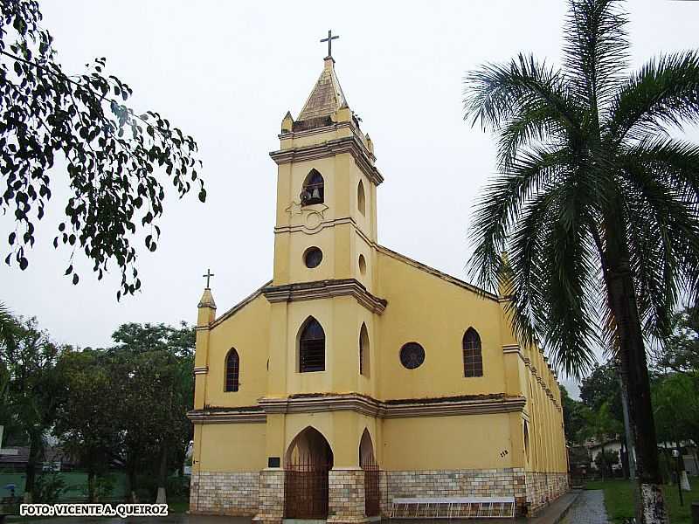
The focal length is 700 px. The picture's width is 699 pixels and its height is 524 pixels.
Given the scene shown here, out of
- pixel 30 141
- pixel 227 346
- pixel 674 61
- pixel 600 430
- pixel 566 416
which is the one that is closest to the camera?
pixel 30 141

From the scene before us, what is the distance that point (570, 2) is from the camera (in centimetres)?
1332

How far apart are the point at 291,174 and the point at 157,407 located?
12860mm

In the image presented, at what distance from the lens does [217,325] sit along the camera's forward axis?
2803cm

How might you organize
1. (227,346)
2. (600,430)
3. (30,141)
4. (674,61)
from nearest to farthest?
(30,141)
(674,61)
(227,346)
(600,430)

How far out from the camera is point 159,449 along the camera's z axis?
111 ft

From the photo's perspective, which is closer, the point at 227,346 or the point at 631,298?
the point at 631,298

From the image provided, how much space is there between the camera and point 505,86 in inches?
514

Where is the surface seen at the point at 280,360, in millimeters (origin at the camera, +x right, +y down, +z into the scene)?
(-2336, 3348, 23688)

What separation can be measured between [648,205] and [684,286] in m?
1.58

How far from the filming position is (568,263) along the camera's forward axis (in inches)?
485

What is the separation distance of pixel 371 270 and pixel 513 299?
13795 millimetres

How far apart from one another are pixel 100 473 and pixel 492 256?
27519 mm

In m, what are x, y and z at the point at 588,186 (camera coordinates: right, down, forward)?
(3.88, -1.23, 11.30)

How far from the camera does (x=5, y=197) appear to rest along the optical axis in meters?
5.91

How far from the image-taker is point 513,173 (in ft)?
42.4

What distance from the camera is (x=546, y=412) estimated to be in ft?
117

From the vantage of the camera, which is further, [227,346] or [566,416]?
[566,416]

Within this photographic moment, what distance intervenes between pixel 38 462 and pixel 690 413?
32.4 m

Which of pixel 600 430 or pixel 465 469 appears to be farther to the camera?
pixel 600 430

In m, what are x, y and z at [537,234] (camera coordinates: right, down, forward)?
(3.42, -0.50, 12.64)

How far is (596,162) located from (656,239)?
195 cm

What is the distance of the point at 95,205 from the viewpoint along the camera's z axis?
22.3 ft
